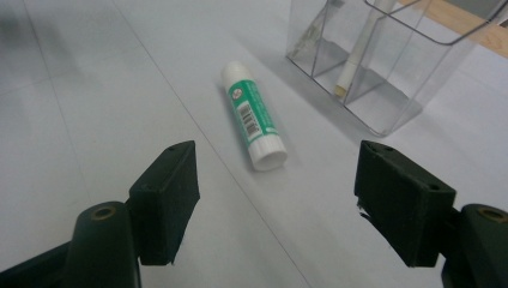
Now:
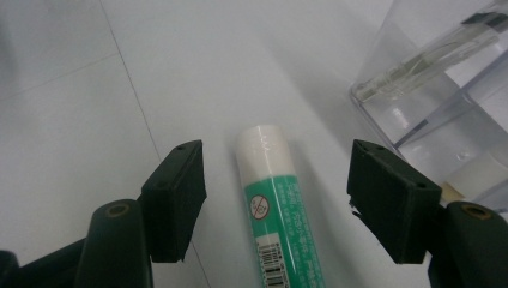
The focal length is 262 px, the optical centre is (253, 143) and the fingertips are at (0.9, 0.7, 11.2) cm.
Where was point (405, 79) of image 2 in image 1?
[308, 38]
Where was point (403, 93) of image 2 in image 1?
[308, 46]
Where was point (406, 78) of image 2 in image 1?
[308, 37]
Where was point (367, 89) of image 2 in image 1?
[293, 51]
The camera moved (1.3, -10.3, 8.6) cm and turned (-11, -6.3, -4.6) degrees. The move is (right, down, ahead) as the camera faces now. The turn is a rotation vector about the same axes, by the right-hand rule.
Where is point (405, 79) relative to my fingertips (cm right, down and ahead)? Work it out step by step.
Same point in image 1: (308, 38)
Lens distortion: small
Corrected for the turn = (308, 38) rotated by (11, 6.3, 4.6) degrees = (358, -24)
Parallax in y = -24 - 79 = -103 px
Pixels from centre = -24 - 143 = -167 px
Depth = (focal length · move down - pixels from centre · move ahead) / parallax = (262 · (-10.3) - (-167) · 8.6) / (-103) = (-2698.6 - (-1436.2)) / (-103) = -1262.4 / (-103) = 12.3 cm
Right of the camera = (x - centre x) · depth / focal length = (405 - 253) · 12.3 / 262 = 7.1 cm
Down from the camera = (y - centre y) · depth / focal length = (79 - 143) · 12.3 / 262 = -3.0 cm
From the fingertips = (right, down, depth) - fingertips = (7.1, -3.0, 12.3) - (0.9, 0.7, 11.2) = (6.2, -3.7, 1.1) cm
Is that point where the fingertips would close? no
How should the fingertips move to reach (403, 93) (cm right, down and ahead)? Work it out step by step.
Same point in image 1: (308, 46)
Lens distortion: small
Corrected for the turn = (308, 46) rotated by (11, 6.3, 4.6) degrees = (357, -14)
Parallax in y = -14 - 93 = -107 px
Pixels from centre = -14 - 143 = -157 px
Depth = (focal length · move down - pixels from centre · move ahead) / parallax = (262 · (-10.3) - (-157) · 8.6) / (-107) = (-2698.6 - (-1350.2)) / (-107) = -1348.4 / (-107) = 12.6 cm
Right of the camera = (x - centre x) · depth / focal length = (403 - 253) · 12.6 / 262 = 7.2 cm
Down from the camera = (y - centre y) · depth / focal length = (93 - 143) · 12.6 / 262 = -2.4 cm
From the fingertips = (right, down, depth) - fingertips = (7.2, -2.4, 12.6) - (0.9, 0.7, 11.2) = (6.3, -3.1, 1.4) cm
Is that point where the fingertips would close? no
